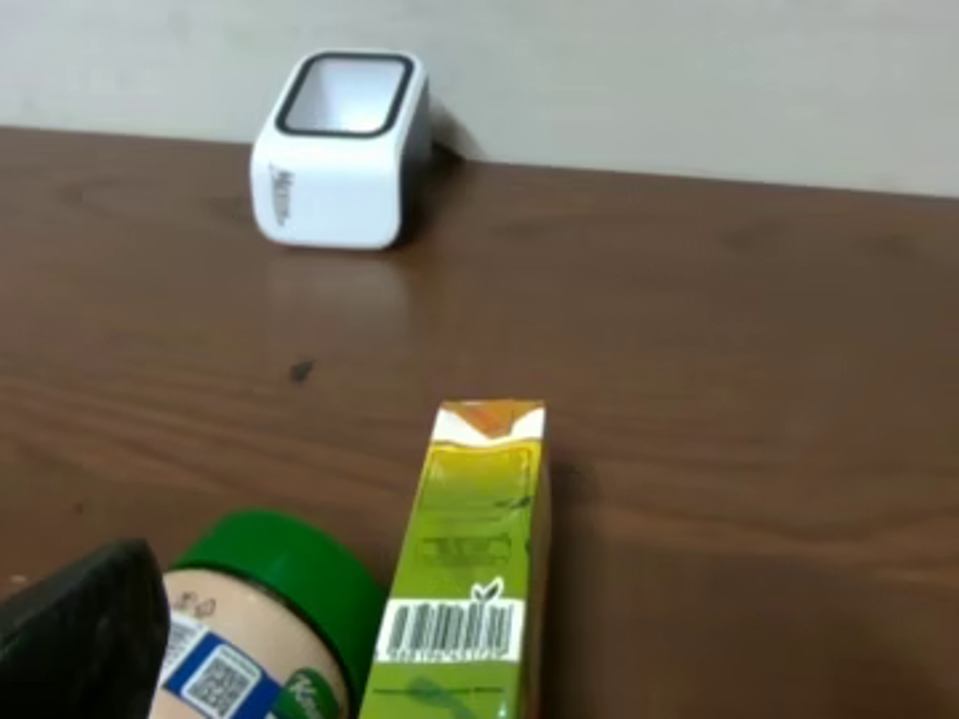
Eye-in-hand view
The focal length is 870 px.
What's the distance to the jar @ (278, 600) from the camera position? 22.1 cm
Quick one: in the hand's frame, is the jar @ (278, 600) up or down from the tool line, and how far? 9.3 cm down
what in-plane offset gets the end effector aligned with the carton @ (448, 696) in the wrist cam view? 3.3 cm to the left, 10.3 cm down
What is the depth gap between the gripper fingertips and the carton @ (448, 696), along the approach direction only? 7.5 cm
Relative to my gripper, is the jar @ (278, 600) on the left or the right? left
